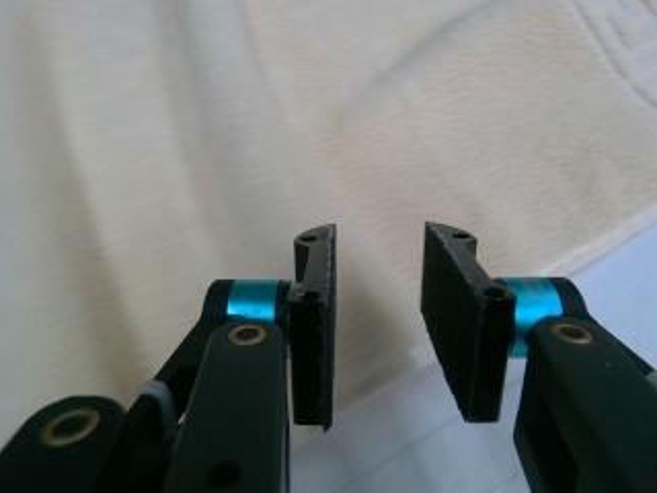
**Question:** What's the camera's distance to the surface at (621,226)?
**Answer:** Maybe 15.8 cm.

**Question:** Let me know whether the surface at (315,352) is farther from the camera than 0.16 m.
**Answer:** No.

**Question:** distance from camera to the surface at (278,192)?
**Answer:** I'd estimate 16.8 cm.

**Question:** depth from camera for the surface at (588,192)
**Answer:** Maybe 16.6 cm.

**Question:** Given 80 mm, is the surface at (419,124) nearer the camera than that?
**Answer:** No.

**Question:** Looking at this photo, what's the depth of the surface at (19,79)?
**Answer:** It's 20.4 cm away.

